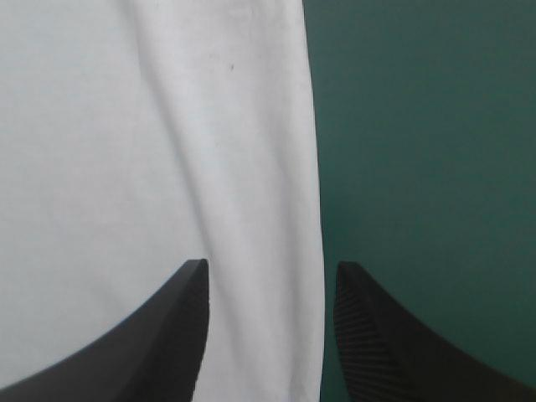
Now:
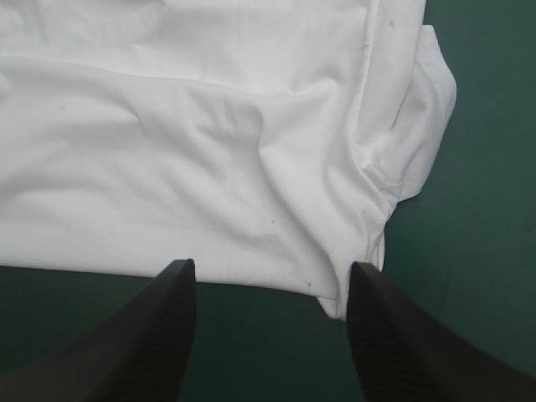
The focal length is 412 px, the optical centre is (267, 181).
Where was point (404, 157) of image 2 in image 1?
hidden
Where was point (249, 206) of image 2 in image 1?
hidden
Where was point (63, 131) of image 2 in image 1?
out of view
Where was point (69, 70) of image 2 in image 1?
out of view
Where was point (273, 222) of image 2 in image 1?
hidden
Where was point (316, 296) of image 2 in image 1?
out of view
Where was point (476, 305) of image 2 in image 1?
out of view
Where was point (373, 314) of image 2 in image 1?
on the gripper
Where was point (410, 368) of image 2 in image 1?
on the gripper
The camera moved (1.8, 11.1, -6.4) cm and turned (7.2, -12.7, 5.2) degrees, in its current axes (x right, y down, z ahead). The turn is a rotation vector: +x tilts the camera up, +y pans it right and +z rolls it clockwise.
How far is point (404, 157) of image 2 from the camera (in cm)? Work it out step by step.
In image 1: hidden, so can't triangulate
Depth ≈ 30.9 cm
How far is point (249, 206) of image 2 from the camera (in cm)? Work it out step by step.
In image 1: hidden, so can't triangulate
Depth ≈ 33.8 cm
